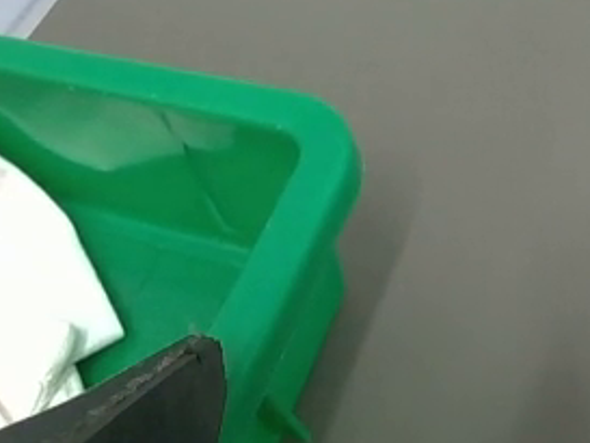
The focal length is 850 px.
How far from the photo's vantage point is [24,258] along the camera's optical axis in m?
0.253

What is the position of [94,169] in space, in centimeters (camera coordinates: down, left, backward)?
(-1.4, 5.4, -24.9)

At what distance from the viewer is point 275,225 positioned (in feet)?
0.592

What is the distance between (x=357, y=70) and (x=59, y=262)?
0.109 meters

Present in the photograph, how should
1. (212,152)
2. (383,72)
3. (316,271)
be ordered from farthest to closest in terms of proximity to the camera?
(383,72) → (212,152) → (316,271)

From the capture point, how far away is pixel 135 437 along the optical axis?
0.116 m

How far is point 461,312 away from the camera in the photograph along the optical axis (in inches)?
8.76

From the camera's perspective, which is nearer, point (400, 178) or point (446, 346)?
point (446, 346)

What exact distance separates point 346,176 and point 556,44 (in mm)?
118

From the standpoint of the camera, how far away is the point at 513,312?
8.59 inches

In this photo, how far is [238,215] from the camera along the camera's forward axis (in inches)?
9.16

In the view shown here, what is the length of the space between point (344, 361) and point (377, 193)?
0.177ft

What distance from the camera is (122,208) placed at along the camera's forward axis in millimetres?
263

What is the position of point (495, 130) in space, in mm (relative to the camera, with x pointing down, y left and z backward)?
(-28, -61, -252)

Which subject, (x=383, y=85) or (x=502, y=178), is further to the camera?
(x=383, y=85)

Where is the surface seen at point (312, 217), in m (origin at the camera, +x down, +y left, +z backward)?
(-0.001, -0.004, -0.179)

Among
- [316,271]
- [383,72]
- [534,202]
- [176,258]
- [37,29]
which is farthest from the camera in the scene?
[37,29]

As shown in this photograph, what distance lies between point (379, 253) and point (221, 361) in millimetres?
95

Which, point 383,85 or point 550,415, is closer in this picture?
point 550,415

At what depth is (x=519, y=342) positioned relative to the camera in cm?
21.3

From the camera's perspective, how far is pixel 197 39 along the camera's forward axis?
307 millimetres

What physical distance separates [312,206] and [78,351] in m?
0.090

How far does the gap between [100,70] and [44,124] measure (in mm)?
32
